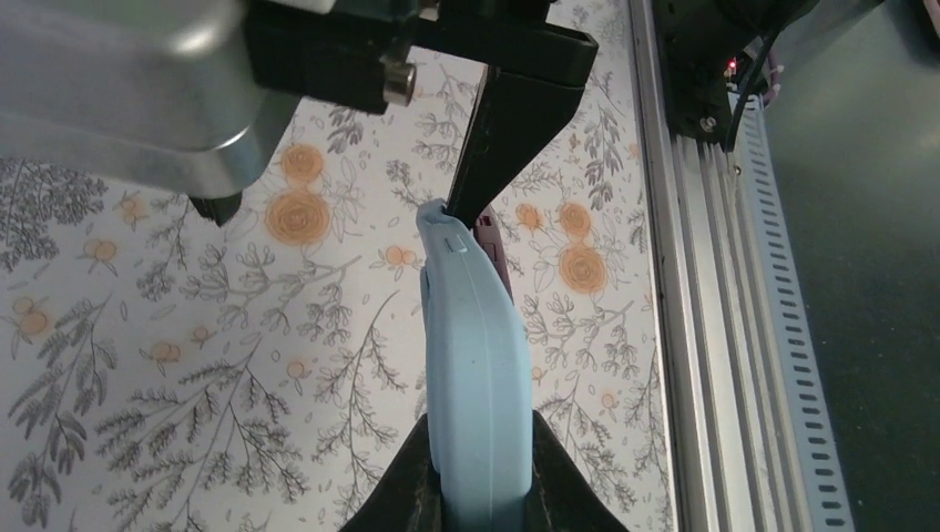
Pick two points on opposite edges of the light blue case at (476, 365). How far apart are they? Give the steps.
Actual span ≈ 1.4 cm
Endpoints: (427, 368), (530, 362)
Apparent span = sqrt((530 - 427)^2 + (368 - 362)^2) = 103 px
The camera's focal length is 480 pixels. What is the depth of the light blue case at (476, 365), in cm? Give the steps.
Depth = focal length * actual span / apparent span = 480 * 1.4 / 103 = 6.5 cm
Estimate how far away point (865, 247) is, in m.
0.463
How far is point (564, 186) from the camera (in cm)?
38.2
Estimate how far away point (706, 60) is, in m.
0.449
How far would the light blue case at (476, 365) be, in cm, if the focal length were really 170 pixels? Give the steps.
Depth = focal length * actual span / apparent span = 170 * 1.4 / 103 = 2.3 cm
